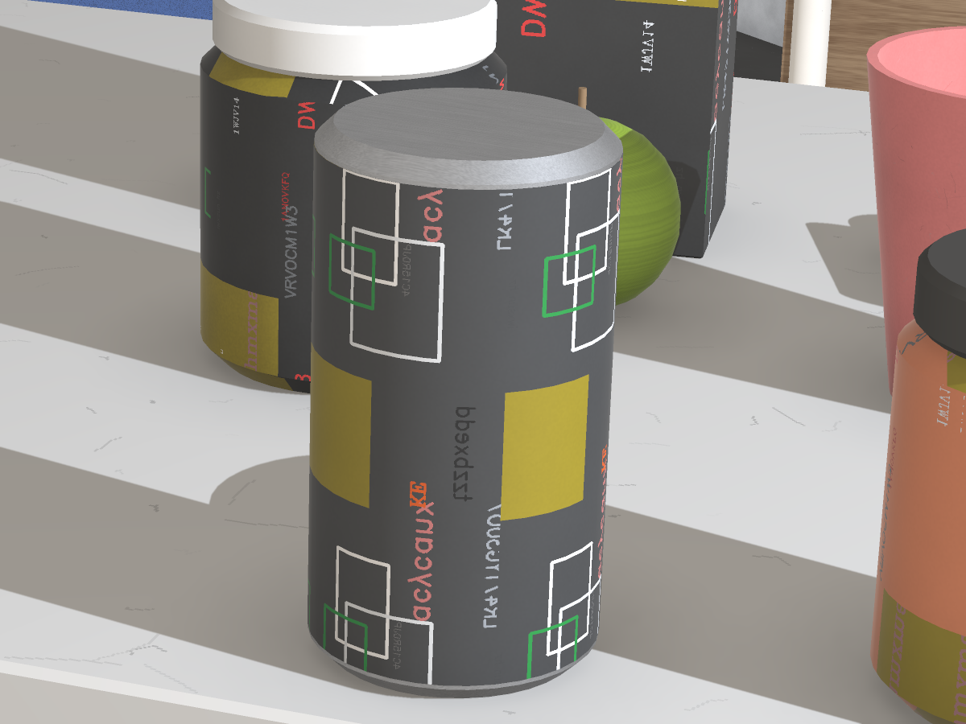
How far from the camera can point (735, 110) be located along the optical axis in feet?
3.649

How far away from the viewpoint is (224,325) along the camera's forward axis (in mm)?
817

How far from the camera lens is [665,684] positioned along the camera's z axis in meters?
0.651

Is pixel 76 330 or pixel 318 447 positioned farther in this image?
pixel 76 330

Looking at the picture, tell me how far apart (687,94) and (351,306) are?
0.327m

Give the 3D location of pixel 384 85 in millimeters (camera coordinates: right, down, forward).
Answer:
(-26, -74, 781)

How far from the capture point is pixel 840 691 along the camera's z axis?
0.650 m

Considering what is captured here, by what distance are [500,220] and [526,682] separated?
10.7 centimetres

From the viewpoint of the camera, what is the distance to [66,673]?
646mm

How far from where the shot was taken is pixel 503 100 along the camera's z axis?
2.112 feet

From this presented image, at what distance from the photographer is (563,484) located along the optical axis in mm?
628

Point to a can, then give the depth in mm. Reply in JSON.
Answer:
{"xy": [460, 387], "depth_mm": 611}

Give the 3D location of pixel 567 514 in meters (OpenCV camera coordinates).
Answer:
(0.018, 0.033, 0.632)

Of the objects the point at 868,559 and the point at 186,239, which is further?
the point at 186,239

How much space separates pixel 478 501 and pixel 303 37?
200 millimetres

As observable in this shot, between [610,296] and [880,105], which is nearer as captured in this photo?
[610,296]

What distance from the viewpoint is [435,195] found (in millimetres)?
598

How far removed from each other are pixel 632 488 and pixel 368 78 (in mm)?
130
